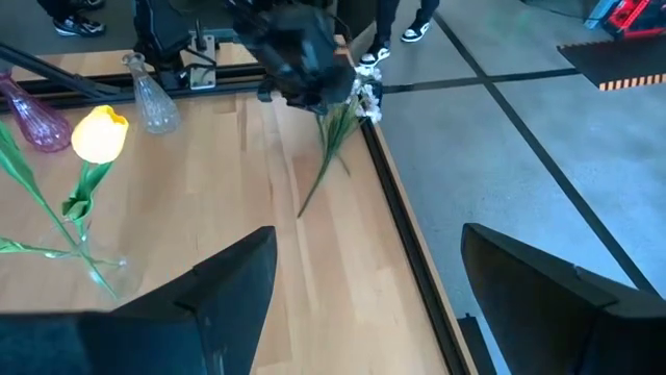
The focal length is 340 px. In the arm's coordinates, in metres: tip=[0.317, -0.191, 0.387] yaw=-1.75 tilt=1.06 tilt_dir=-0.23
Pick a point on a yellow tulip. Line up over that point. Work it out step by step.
Yellow tulip: at (100, 130)
Where the gripper would land: below the image
Error right in the image ≈ -0.180 m
Error up in the image ≈ 0.140 m
Image right, in the arm's axes = (cos(yaw), sin(yaw)) = (cos(-1.75), sin(-1.75)) = (-0.178, -0.984)
Image up, in the arm's axes = (-sin(yaw), cos(yaw)) = (0.984, -0.178)
Move = error right × image right + error up × image up = -0.180 × (-0.178, -0.984) + 0.140 × (0.984, -0.178) = (0.170, 0.152) m
New position = tip + move = (0.317, -0.191) + (0.170, 0.152) = (0.487, -0.039) m
Distance to move = √(0.170² + 0.152²) = 0.228 m
Lined up to begin with (within 0.02 m)? 0.228 ≥ 0.02, so no
